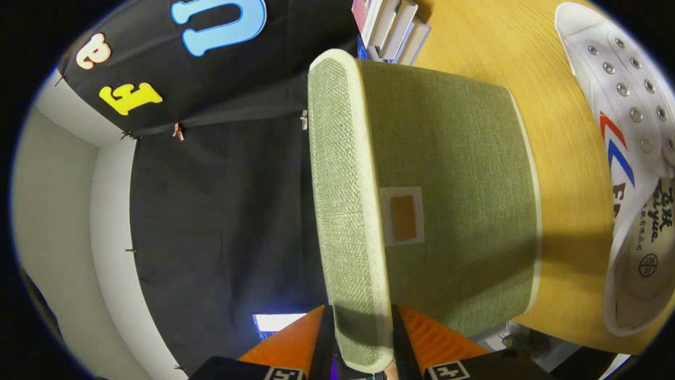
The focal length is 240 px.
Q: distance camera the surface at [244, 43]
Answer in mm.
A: roughly 658 millimeters
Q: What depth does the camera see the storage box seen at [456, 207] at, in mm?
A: roughly 144 millimeters
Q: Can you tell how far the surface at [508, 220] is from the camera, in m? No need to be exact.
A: roughly 0.15 meters
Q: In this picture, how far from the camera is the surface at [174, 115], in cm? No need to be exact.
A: roughly 99 centimeters
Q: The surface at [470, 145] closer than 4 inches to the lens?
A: no
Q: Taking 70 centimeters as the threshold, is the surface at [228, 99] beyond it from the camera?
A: yes
